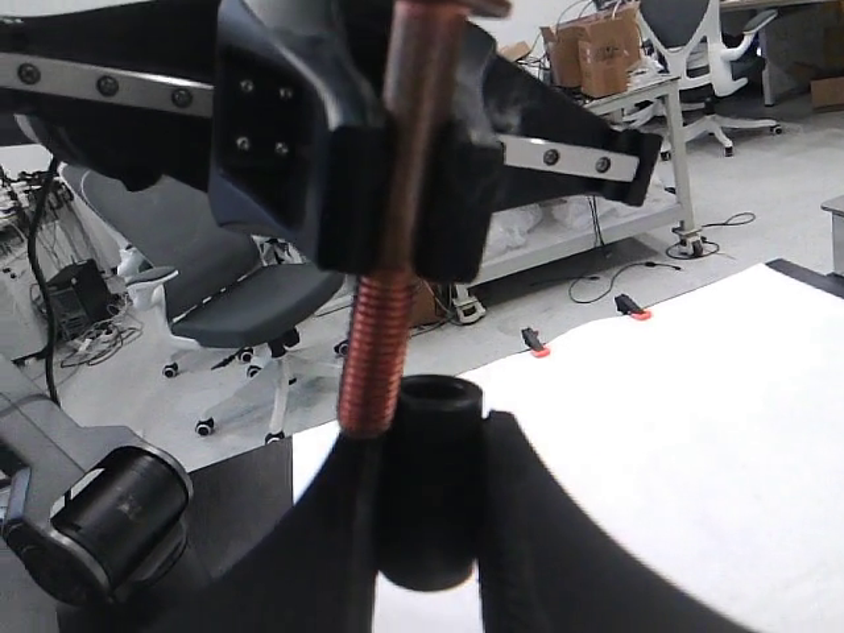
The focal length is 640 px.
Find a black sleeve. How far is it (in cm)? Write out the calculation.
Location: (430, 491)
Edges: (424, 592), (438, 374)
Size in pixels = √((438 − 424)² + (592 − 374)²) = 218 px
Physical size ≈ 3.6 cm
Depth = focal length × physical size / size in pixels = 640 × 3.6 / 218 = 10.6 cm
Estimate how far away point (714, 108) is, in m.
3.85
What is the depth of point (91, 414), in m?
2.58
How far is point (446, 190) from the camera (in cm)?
9.0
